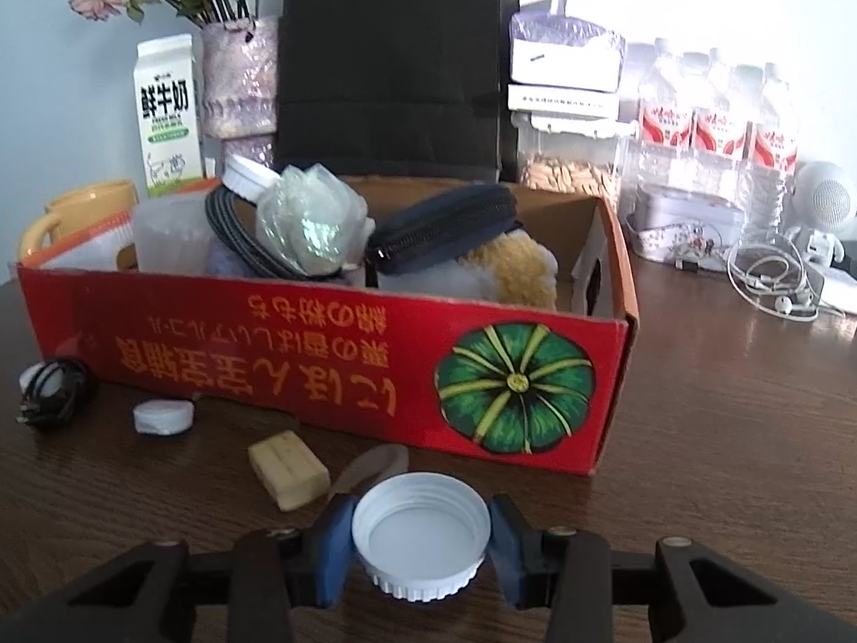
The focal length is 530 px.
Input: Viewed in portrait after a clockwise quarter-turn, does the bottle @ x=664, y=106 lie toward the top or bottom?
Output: Bottom
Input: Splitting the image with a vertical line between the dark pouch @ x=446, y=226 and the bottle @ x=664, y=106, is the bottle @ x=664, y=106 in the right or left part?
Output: Right
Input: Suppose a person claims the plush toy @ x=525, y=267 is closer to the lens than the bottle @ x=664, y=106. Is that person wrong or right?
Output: Right
